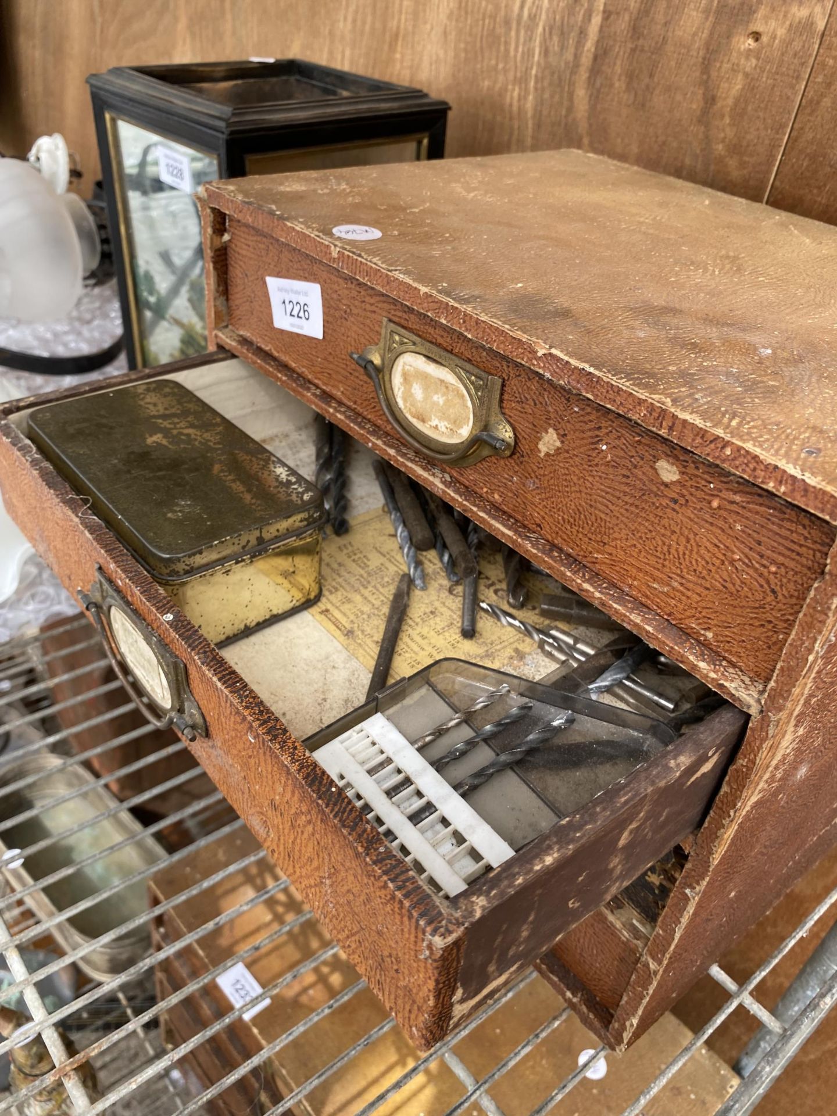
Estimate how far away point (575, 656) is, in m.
0.663
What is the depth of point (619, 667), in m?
0.588
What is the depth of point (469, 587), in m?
0.700
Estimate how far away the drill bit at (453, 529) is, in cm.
75.9
